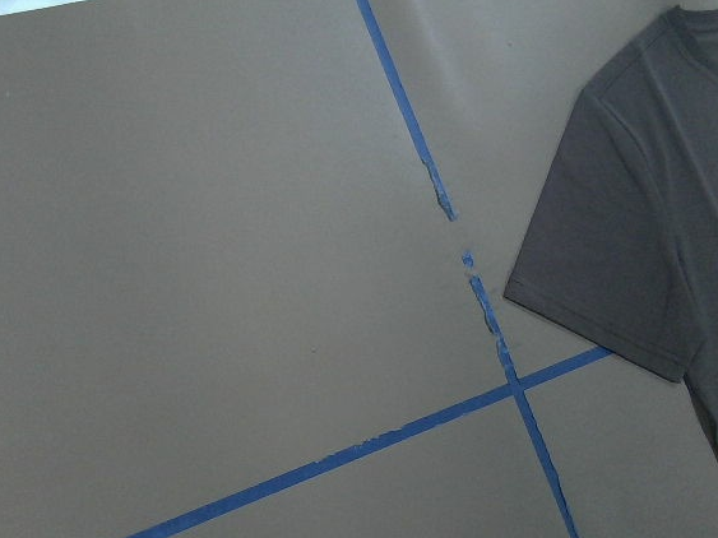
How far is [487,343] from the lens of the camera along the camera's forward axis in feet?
1.547

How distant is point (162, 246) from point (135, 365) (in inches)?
3.48

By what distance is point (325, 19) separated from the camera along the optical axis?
0.516 m

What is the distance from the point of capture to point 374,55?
0.517 m

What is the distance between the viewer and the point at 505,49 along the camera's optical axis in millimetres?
547

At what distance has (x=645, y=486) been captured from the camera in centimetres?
46.8

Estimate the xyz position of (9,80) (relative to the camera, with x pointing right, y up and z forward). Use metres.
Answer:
(-0.262, 0.141, 0.449)

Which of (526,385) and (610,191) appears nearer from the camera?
(526,385)

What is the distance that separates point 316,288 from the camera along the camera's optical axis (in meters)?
0.455

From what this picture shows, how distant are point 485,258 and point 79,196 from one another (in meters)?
0.316

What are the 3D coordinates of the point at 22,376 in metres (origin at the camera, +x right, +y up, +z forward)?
(-0.228, -0.073, 0.400)

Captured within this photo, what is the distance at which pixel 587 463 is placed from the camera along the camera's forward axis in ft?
1.518

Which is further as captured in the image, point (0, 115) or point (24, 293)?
point (0, 115)

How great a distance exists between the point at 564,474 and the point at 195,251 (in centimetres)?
33.1

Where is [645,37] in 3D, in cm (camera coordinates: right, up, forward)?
(28.0, 22.6, 58.3)

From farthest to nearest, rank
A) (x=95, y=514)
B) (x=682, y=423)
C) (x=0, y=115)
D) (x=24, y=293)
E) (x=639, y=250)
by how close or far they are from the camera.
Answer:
(x=639, y=250)
(x=682, y=423)
(x=0, y=115)
(x=24, y=293)
(x=95, y=514)

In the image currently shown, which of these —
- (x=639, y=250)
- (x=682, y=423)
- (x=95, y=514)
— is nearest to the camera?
(x=95, y=514)

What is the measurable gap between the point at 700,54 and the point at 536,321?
0.340 metres

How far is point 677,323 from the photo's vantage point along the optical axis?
510mm

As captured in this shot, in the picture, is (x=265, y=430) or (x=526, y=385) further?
(x=526, y=385)

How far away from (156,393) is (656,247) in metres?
0.433

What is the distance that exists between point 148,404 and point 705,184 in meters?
0.520

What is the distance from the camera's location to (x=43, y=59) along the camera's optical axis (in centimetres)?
45.8
